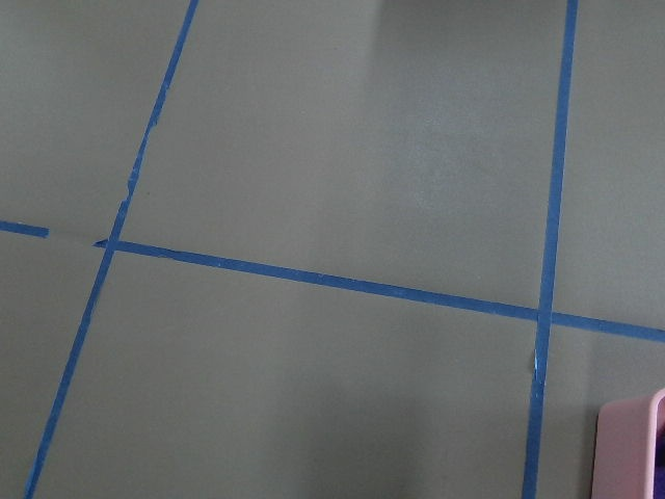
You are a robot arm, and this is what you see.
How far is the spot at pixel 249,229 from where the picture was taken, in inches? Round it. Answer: 18 in
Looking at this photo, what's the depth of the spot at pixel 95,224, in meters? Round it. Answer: 0.47 m
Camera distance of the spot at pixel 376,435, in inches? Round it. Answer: 15 in
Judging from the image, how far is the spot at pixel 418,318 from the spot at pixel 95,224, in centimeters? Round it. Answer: 33 cm
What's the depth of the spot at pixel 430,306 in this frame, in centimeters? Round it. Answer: 41 cm
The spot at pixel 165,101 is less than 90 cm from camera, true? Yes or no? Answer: yes
